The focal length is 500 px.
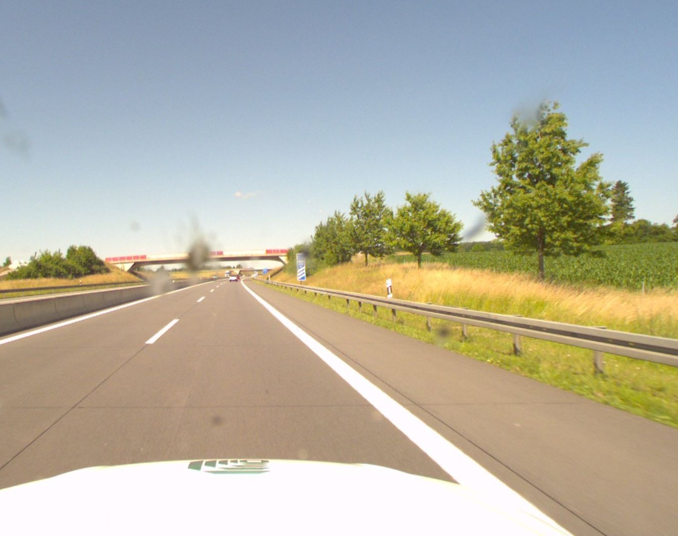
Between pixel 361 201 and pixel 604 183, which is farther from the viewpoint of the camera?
pixel 361 201

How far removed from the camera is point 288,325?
14.7m

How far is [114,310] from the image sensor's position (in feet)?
67.4

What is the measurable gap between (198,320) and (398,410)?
1141cm

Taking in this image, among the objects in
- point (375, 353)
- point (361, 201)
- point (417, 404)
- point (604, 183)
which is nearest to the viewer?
point (417, 404)

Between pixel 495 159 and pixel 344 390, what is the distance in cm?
2059

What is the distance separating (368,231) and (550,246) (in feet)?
88.1

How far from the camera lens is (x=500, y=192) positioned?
83.7 ft

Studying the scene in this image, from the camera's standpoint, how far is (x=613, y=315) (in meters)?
14.5

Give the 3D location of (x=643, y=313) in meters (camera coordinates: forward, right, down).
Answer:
(14.64, 7.35, 1.16)

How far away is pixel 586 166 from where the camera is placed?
22789 millimetres

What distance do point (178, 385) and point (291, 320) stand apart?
9684mm

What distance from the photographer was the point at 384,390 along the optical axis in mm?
6611

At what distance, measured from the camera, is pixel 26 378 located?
21.5 ft

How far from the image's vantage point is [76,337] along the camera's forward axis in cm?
1126

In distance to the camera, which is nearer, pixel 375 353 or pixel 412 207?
pixel 375 353

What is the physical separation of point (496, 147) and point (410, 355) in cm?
1756

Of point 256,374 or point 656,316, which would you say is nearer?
point 256,374

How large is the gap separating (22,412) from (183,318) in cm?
1179

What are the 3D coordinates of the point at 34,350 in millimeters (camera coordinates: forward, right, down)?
(9036, -6207, 1692)

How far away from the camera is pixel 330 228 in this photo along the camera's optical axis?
6237 centimetres

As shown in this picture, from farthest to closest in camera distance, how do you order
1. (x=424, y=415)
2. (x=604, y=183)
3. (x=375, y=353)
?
(x=604, y=183) > (x=375, y=353) > (x=424, y=415)

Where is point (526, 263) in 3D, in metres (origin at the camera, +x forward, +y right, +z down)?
(49.17, 15.80, -0.39)
